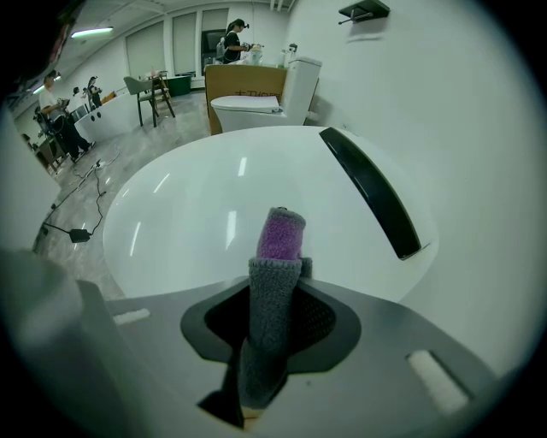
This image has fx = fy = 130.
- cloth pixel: <282, 233>
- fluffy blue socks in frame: no
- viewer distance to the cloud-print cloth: cloud-print cloth not visible
